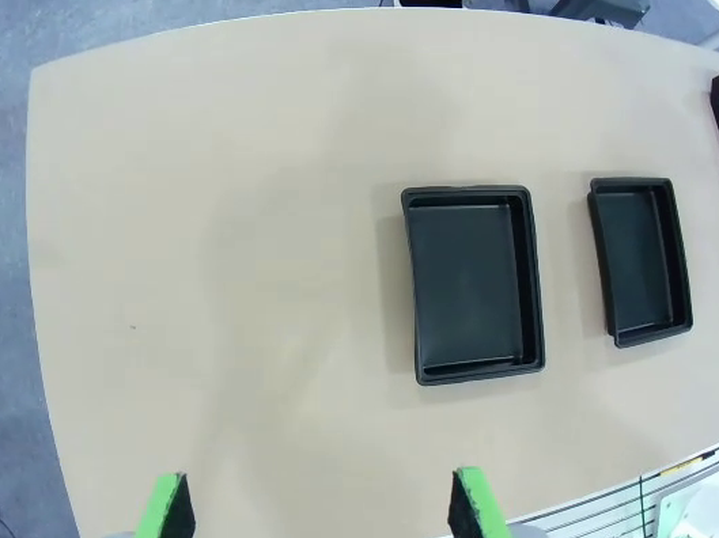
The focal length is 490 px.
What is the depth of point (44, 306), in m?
0.456
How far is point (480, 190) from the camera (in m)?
0.456
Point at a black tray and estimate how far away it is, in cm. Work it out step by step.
Location: (473, 232)
Endpoints: (466, 187), (481, 378)
Size in the image = sqrt((481 - 466)^2 + (378 - 187)^2) = 192 px
Physical size: about 19.0 cm
Depth = focal length * physical size / size in the image = 490 * 19.0 / 192 = 48.5 cm
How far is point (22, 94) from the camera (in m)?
1.229
